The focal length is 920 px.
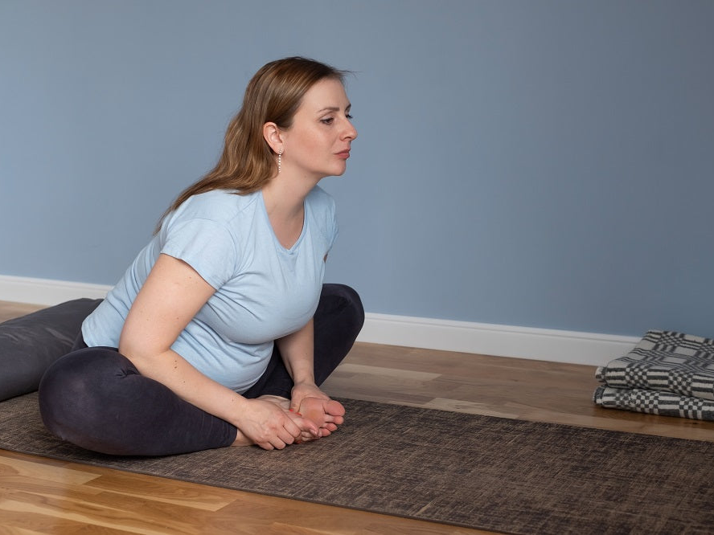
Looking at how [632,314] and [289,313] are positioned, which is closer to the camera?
[289,313]

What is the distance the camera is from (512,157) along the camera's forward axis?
301cm

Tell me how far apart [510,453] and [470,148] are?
1.35m

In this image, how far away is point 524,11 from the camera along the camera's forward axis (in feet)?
9.64

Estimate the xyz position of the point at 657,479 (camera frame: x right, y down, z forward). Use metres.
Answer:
(0.59, 0.42, 1.81)

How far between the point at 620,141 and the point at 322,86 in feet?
4.26

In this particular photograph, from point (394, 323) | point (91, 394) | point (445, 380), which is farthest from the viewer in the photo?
point (394, 323)

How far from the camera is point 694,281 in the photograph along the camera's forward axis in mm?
2851

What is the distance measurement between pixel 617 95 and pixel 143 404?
1827 mm

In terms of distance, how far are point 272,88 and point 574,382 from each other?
136 cm

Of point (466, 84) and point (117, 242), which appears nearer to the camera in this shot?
point (466, 84)

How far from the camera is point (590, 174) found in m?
2.92

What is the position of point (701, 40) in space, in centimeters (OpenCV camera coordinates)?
(104, -69, 277)

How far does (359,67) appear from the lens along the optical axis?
3172 mm

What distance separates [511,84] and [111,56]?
1.60 m

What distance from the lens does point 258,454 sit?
6.42 ft

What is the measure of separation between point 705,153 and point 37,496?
2.14 metres

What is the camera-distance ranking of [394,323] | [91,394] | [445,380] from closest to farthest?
[91,394], [445,380], [394,323]

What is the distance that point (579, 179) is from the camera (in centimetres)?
293

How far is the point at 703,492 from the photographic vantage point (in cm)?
173

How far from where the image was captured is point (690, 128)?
2812mm

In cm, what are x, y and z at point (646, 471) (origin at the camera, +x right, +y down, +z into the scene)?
(59, 41, 186)

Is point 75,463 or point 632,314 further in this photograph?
point 632,314
